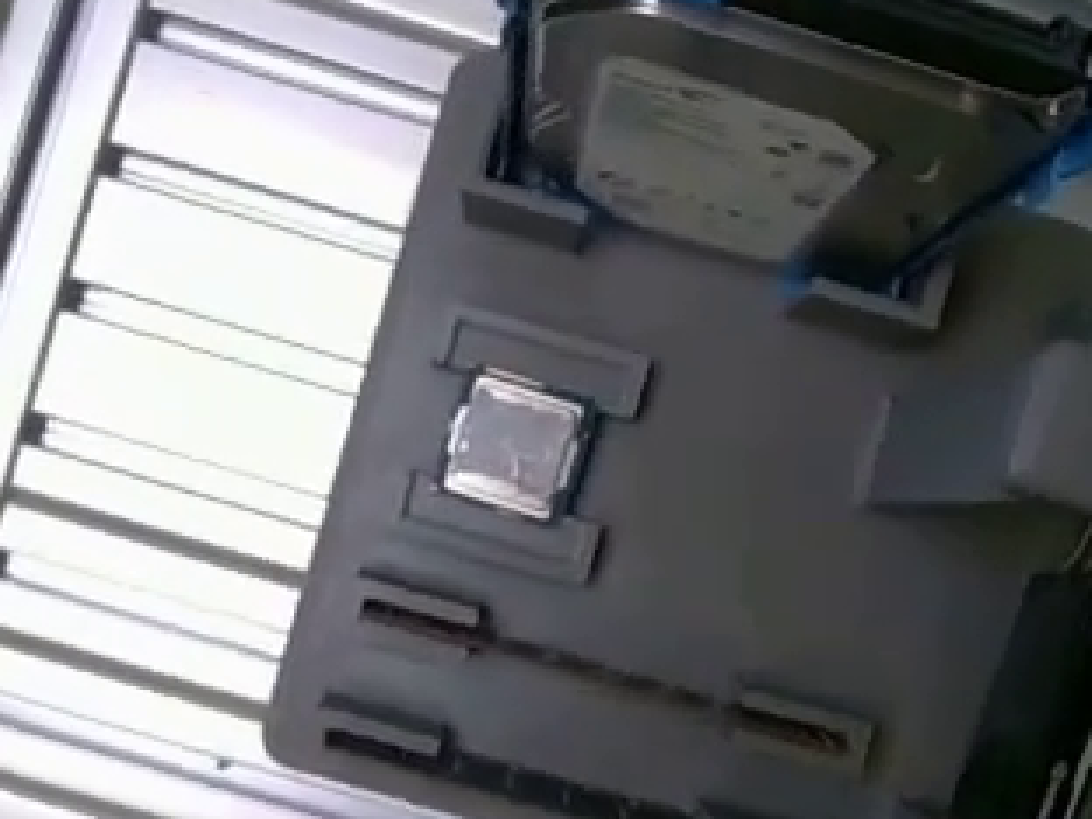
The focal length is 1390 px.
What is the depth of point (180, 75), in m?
0.388
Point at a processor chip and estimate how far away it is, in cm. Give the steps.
Pixel: (512, 435)
Edges: (449, 425), (579, 468)
Size in pixels = √((579 − 449)² + (468 − 425)²) = 137 px
Physical size ≈ 3.7 cm
Depth = focal length × physical size ÷ size in pixels = 1390 × 3.7 ÷ 137 = 37.5 cm
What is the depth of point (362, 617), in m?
0.370
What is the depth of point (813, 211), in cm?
32.0
